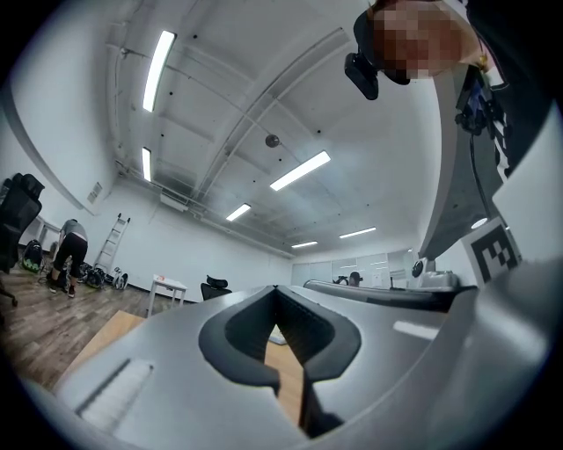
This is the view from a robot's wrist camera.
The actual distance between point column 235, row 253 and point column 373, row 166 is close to 5.26 meters.
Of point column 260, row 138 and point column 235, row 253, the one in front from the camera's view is point column 260, row 138.
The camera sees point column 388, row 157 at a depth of 2.27 meters.
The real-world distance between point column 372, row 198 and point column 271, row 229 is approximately 4.17 meters.
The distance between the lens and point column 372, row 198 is 3.47 meters.
